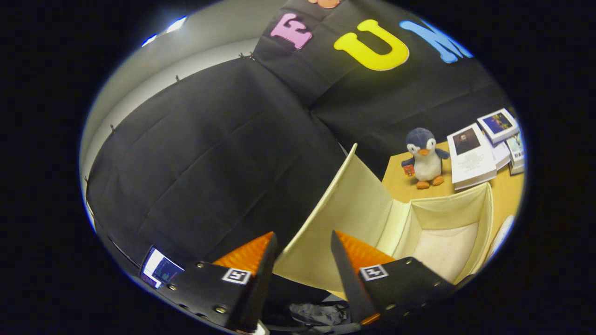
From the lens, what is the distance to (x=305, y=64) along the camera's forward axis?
66.6cm

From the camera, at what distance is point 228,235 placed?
1.856ft

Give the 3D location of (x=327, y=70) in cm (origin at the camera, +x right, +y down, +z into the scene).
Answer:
(13.6, -63.9, 63.8)

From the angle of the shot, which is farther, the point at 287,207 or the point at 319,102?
the point at 319,102

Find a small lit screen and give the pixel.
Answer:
[159,269]

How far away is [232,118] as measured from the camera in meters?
0.631

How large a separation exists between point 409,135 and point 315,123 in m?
0.604

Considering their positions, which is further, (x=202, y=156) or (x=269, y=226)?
(x=269, y=226)

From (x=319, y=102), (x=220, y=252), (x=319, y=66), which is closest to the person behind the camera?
(x=220, y=252)

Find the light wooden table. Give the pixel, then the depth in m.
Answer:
(400,184), 0.573 m

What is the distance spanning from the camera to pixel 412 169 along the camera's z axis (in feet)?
1.487

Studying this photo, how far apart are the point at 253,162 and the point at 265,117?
0.279 m

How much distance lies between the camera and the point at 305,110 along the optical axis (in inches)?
33.31

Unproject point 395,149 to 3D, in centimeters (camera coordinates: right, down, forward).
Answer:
(54.5, -16.4, 77.2)

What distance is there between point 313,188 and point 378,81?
2.431ft

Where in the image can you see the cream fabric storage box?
[487, 218]

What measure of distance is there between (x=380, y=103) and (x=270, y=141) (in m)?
0.608

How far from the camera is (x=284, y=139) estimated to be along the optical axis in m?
0.771

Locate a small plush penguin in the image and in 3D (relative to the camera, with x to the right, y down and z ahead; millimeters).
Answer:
(424, 158), at (388, -53, 370)

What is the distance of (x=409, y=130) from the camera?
0.629m

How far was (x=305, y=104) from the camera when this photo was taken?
0.907 meters
